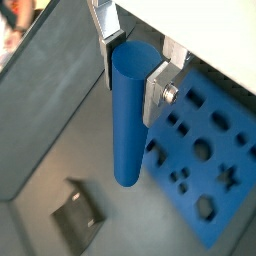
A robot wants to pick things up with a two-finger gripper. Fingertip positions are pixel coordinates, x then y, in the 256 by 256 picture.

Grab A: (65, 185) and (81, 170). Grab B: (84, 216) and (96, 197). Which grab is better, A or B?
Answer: B

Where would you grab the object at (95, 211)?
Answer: [[78, 204], [95, 189]]

